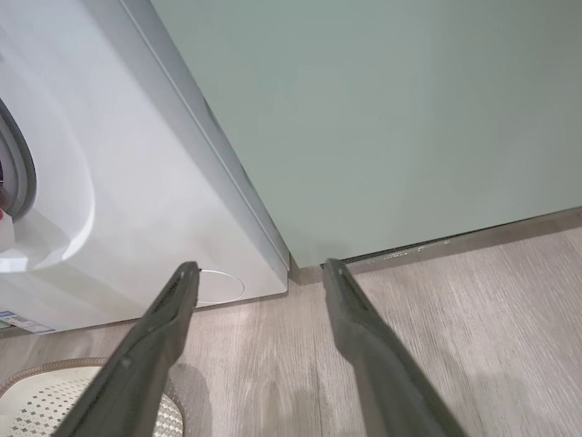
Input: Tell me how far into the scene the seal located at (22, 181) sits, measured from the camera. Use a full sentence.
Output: The seal located at (22, 181) has a depth from the camera of 304 millimeters.
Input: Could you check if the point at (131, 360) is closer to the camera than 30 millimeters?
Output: No.
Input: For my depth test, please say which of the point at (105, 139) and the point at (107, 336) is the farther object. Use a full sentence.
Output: Of the point at (105, 139) and the point at (107, 336), the more distant from the viewpoint is the point at (107, 336).
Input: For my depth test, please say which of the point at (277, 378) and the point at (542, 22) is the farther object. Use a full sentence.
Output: Of the point at (277, 378) and the point at (542, 22), the one farther from the camera is the point at (277, 378).
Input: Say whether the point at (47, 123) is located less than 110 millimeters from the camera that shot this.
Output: No.
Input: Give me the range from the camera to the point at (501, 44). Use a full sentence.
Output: The depth at the point at (501, 44) is 230 millimeters.
